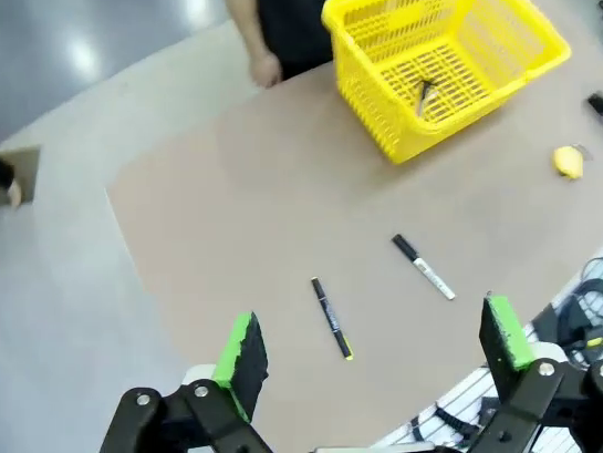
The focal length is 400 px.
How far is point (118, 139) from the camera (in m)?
1.564
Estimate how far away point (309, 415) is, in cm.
51.7
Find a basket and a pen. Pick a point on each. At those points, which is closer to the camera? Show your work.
Basket: pixel (453, 29), depth ≈ 76.2 cm
Pen: pixel (398, 239), depth ≈ 62.5 cm
Compare the depths: 62.5 < 76.2
Closer to the camera: pen
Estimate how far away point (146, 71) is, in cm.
170.8
